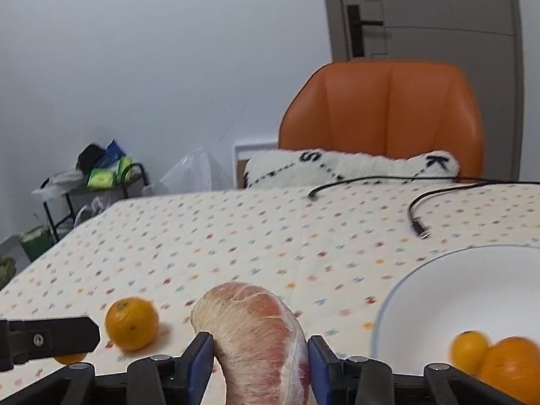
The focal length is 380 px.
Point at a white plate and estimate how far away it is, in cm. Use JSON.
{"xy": [501, 281], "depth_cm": 22.2}
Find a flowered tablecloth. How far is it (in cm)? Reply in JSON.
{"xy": [201, 243], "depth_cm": 39.0}
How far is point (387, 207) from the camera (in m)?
0.41
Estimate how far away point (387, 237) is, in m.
0.35
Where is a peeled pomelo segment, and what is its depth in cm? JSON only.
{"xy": [258, 362], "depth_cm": 12.3}
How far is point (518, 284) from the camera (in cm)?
21.7
